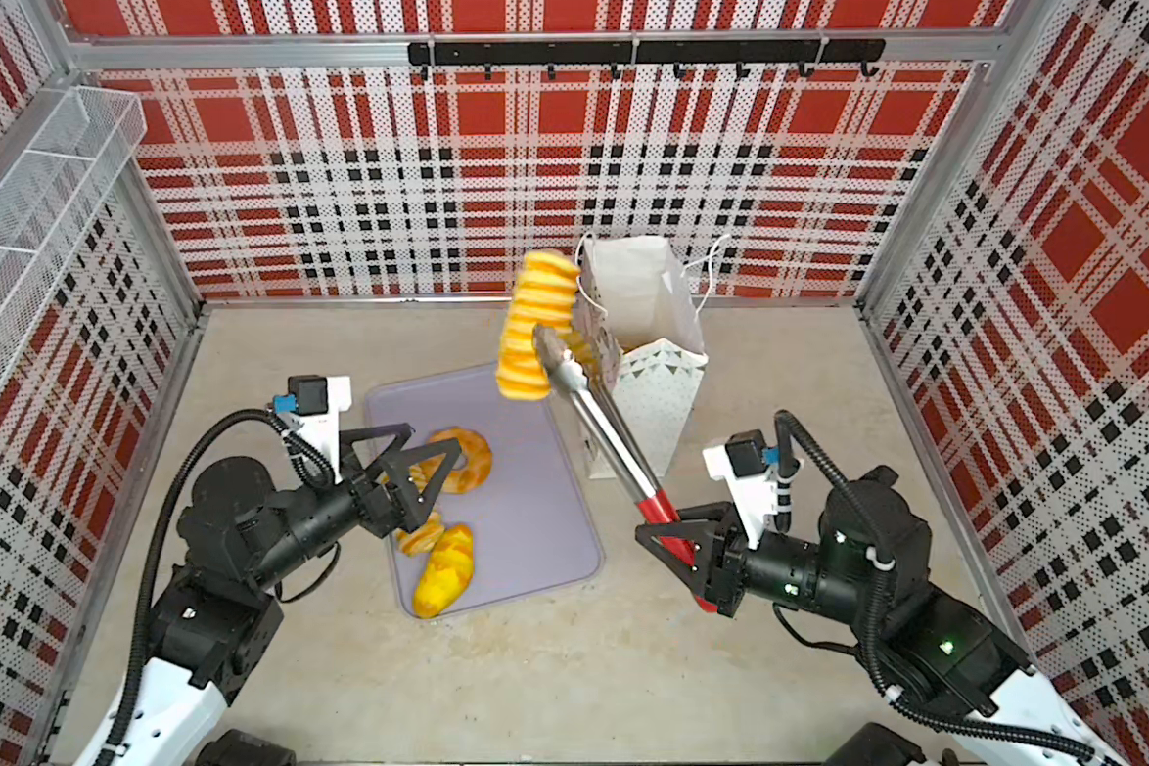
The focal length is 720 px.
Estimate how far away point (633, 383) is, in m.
0.864
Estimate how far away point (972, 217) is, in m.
1.014
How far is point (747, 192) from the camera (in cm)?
112.6
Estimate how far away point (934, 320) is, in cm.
110.5
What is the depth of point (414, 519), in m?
0.597
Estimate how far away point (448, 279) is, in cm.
127.8
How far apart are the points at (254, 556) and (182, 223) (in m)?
0.780
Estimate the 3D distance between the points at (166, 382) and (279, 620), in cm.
75.0
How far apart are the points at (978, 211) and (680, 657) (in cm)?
74.0
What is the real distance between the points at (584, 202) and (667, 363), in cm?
39.7
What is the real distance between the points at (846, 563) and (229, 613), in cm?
46.3
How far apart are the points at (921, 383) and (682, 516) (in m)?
0.704
